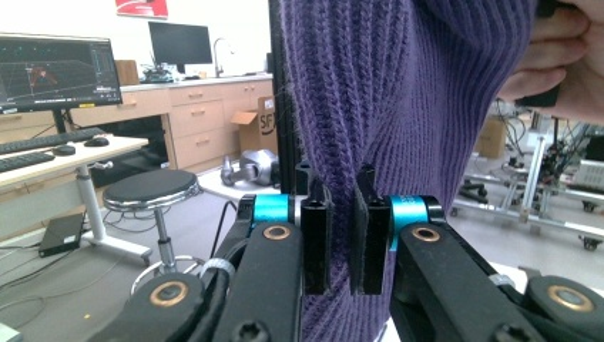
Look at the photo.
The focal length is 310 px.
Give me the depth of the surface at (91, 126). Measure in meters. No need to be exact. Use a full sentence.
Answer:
The estimated depth of the surface at (91, 126) from the camera is 2.12 m.
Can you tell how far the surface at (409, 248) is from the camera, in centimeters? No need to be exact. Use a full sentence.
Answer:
The distance from the camera to the surface at (409, 248) is 7 cm.
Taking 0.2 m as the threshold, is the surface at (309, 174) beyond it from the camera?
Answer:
No.
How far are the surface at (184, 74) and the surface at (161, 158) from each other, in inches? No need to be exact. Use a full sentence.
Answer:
In the real scene, the surface at (184, 74) and the surface at (161, 158) are separated by 36 in, point to point.
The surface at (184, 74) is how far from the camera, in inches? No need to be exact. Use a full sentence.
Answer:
From the viewpoint of this photo, the surface at (184, 74) is 117 in away.
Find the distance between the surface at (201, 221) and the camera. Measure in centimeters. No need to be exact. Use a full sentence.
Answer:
The z-distance from the camera to the surface at (201, 221) is 204 cm.
